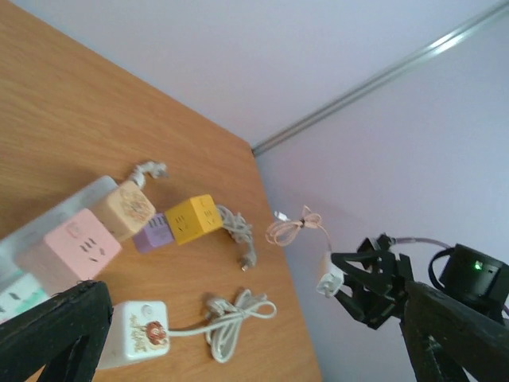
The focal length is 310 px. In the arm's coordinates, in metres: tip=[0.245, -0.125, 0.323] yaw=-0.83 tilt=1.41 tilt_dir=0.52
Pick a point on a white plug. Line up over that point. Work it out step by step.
White plug: pixel (331, 276)
Spot straight below the gripper: left of the picture
Gap right in the picture ~ 0.276 m
Gap up in the picture ~ 0.182 m
Picture right, in the arm's axes = (cos(yaw), sin(yaw)) = (cos(-0.83), sin(-0.83)) = (0.675, -0.738)
Picture up, in the arm's axes = (-sin(yaw), cos(yaw)) = (0.738, 0.675)
Move = gap right * picture right + gap up * picture up = 0.276 * (0.675, -0.738) + 0.182 * (0.738, 0.675) = (0.321, -0.081) m
Goal = tip + move = (0.245, -0.125) + (0.321, -0.081) = (0.566, -0.206) m
Length of the move = sqrt(0.321**2 + (-0.081)**2) = 0.331 m
Lined up to begin with (within 0.02 m)? 0.331 >= 0.02, so no
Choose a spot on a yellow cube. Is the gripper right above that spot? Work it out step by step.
Yellow cube: pixel (195, 218)
Spot straight below the gripper: left of the picture
Gap right in the picture ~ 0.155 m
Gap up in the picture ~ 0.276 m
Picture right, in the arm's axes = (cos(yaw), sin(yaw)) = (cos(-0.83), sin(-0.83)) = (0.675, -0.738)
Picture up, in the arm's axes = (-sin(yaw), cos(yaw)) = (0.738, 0.675)
Move = gap right * picture right + gap up * picture up = 0.155 * (0.675, -0.738) + 0.276 * (0.738, 0.675) = (0.308, 0.072) m
Goal = tip + move = (0.245, -0.125) + (0.308, 0.072) = (0.553, -0.053) m
Length of the move = sqrt(0.308**2 + 0.072**2) = 0.316 m
Lined up (within 0.02 m)? 0.316 >= 0.02, so no
